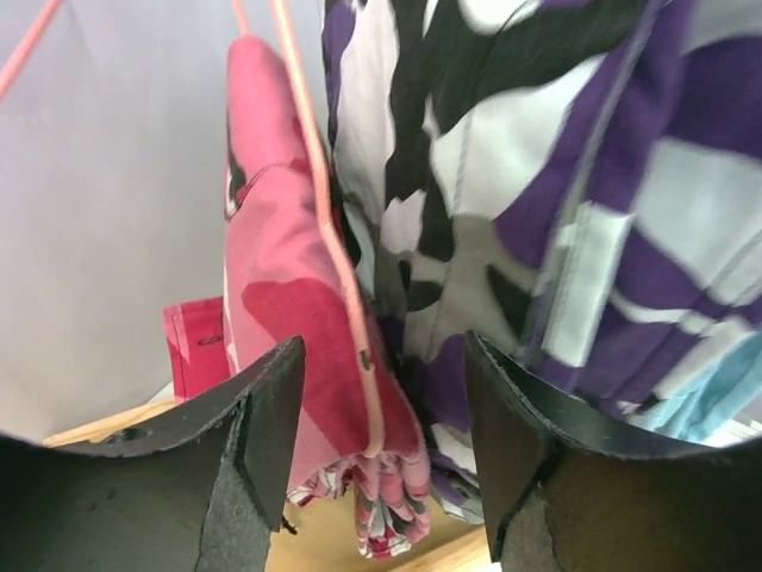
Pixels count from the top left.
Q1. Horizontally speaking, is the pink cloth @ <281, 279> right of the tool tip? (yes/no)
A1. No.

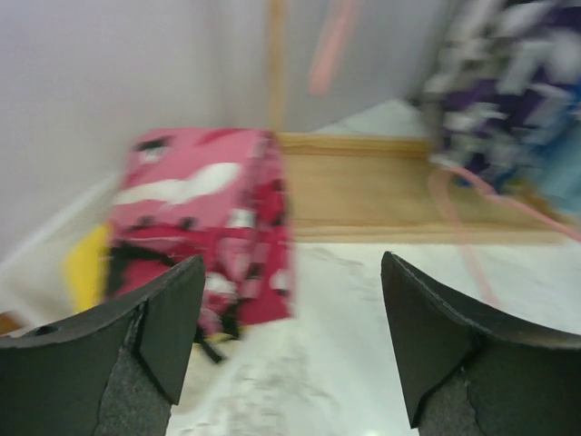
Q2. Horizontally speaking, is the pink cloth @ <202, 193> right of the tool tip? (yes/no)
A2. No.

